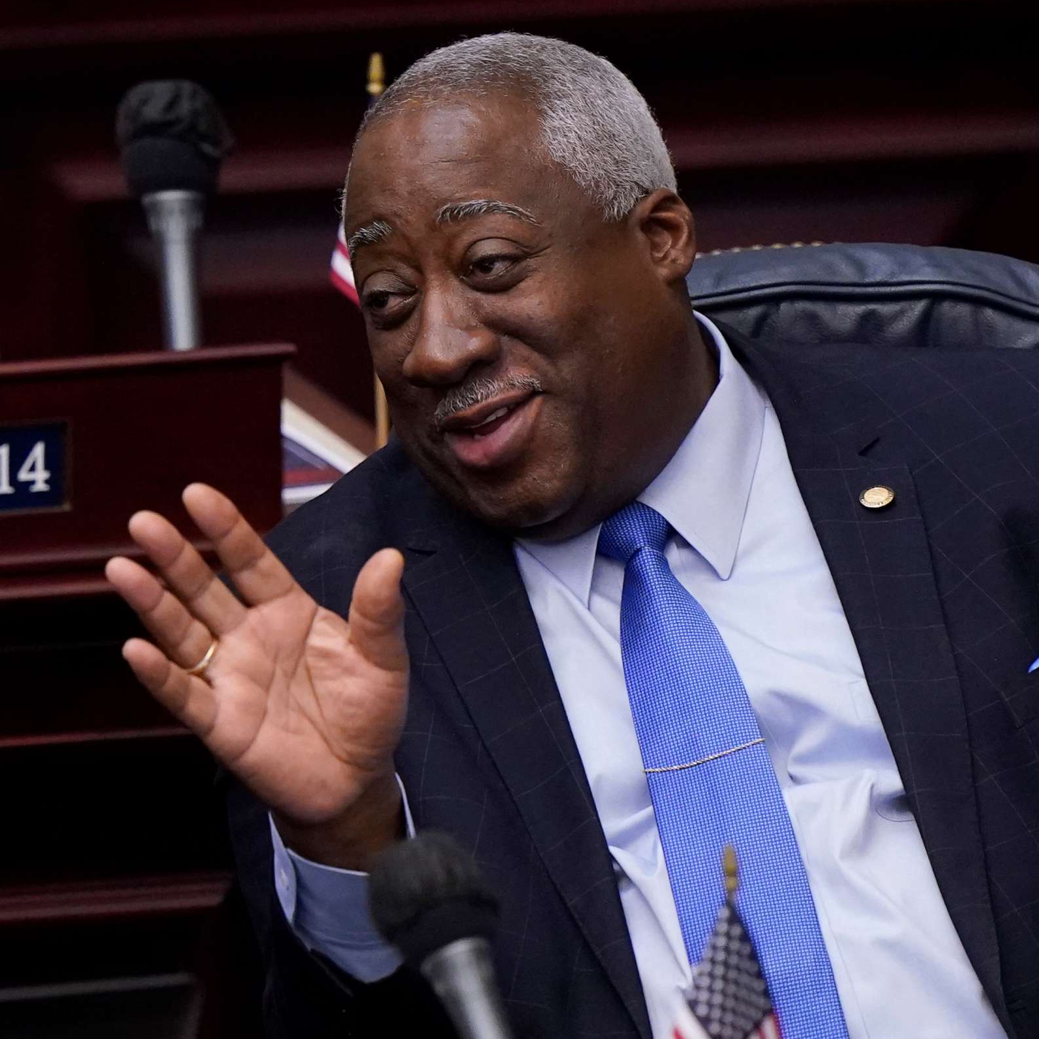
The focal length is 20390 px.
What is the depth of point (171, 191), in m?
12.786
